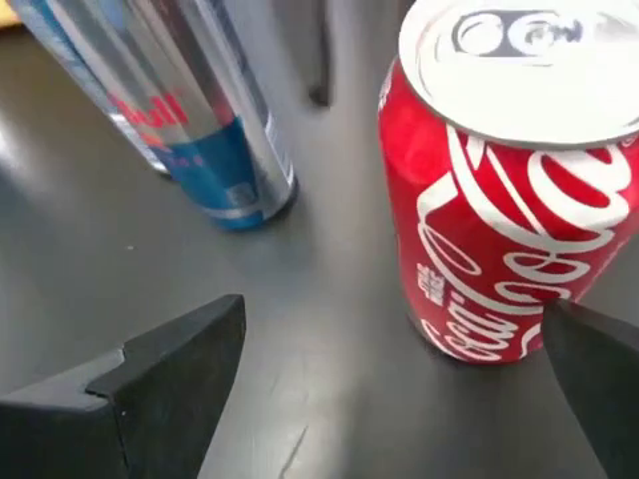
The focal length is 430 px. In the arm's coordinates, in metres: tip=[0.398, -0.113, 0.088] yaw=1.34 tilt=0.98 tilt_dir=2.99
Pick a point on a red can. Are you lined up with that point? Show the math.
Red can: at (531, 173)
Where the gripper would land if lowered vertically: (405, 400)
Offset right in the image ≈ 0.027 m
Offset up in the image ≈ 0.004 m
Image right, in the arm's axes = (cos(yaw), sin(yaw)) = (cos(1.34), sin(1.34)) = (0.229, 0.973)
Image up, in the arm's axes = (-sin(yaw), cos(yaw)) = (-0.973, 0.229)
Move = offset right × image right + offset up × image up = 0.027 × (0.229, 0.973) + 0.004 × (-0.973, 0.229) = (0.002, 0.027) m
Goal = tip + move = (0.398, -0.113) + (0.002, 0.027) = (0.400, -0.086) m
Length of the move = √(0.002² + 0.027²) = 0.027 m
Lined up (within 0.02 m)? 0.027 ≥ 0.02, so no
